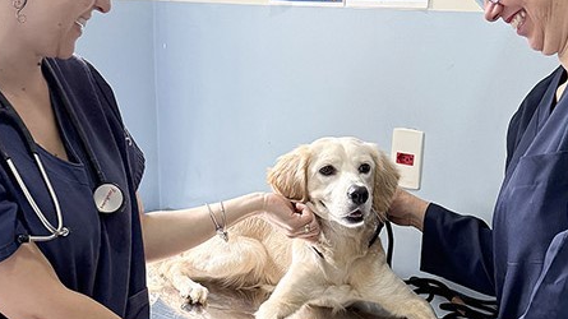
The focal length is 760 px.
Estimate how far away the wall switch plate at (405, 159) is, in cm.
167.0
